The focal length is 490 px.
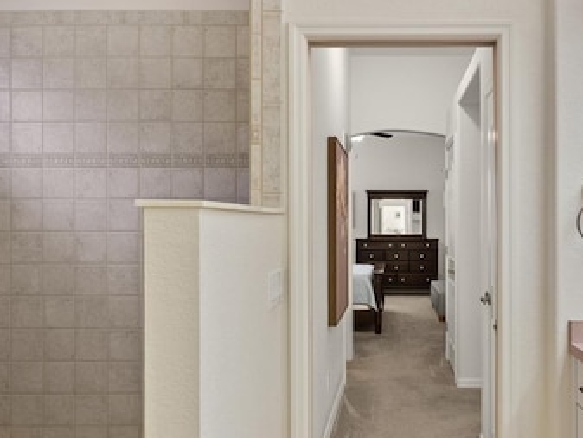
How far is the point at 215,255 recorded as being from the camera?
1191 millimetres

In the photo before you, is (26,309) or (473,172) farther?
(473,172)

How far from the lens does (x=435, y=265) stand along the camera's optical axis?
9.16 m

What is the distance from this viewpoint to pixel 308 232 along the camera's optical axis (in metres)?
2.04

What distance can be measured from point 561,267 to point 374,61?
3.70m

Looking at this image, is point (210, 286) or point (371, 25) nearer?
point (210, 286)

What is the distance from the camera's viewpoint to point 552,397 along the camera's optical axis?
1773 mm

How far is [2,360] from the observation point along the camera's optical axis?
2927mm

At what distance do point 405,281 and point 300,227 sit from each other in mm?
7607

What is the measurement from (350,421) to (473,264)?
1618mm

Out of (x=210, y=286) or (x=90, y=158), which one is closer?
(x=210, y=286)

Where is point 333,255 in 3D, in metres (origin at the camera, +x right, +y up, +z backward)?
(0.30, -0.25, -3.39)

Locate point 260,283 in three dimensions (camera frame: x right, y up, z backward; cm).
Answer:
(-9, -21, -164)

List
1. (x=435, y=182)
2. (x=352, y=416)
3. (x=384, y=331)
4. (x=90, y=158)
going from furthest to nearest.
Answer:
(x=435, y=182), (x=384, y=331), (x=352, y=416), (x=90, y=158)

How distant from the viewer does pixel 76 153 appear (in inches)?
113

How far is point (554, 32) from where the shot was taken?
176cm

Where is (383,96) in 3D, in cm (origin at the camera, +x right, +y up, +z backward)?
(96, 126, -500)

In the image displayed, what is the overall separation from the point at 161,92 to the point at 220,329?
189 centimetres

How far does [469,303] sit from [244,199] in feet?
7.50

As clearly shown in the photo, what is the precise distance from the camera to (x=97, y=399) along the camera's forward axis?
283cm

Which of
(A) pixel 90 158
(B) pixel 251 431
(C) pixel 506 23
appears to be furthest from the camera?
(A) pixel 90 158

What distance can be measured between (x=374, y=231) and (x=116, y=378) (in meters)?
7.14

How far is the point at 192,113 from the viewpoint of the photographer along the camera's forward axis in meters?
2.77
